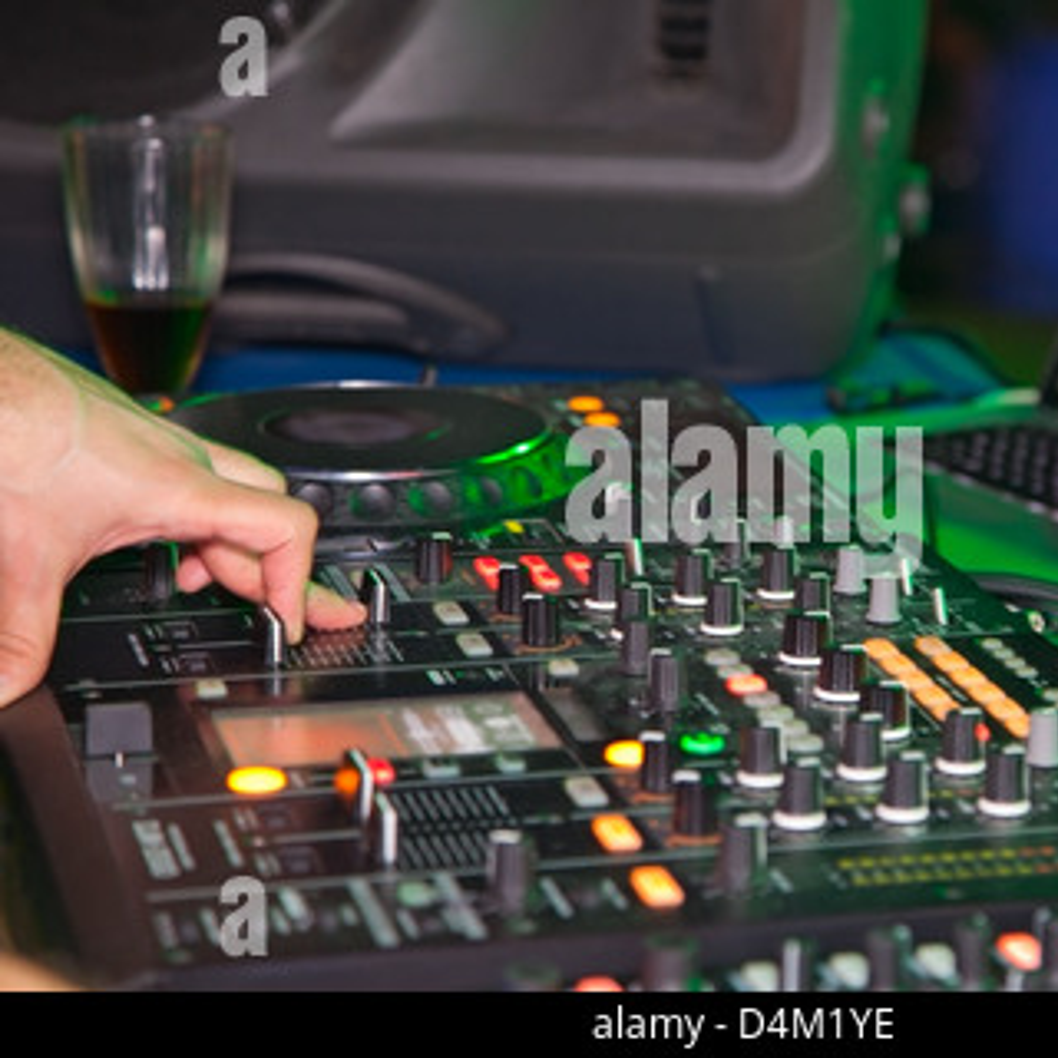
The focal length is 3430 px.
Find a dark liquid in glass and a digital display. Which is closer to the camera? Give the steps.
Dark liquid in glass: at (150, 342), depth ≈ 194.7 cm
Digital display: at (385, 729), depth ≈ 130.8 cm
Compare the depths: 130.8 < 194.7
Answer: digital display
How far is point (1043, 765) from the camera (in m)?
1.289
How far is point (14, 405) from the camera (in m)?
1.398
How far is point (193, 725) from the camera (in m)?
1.303
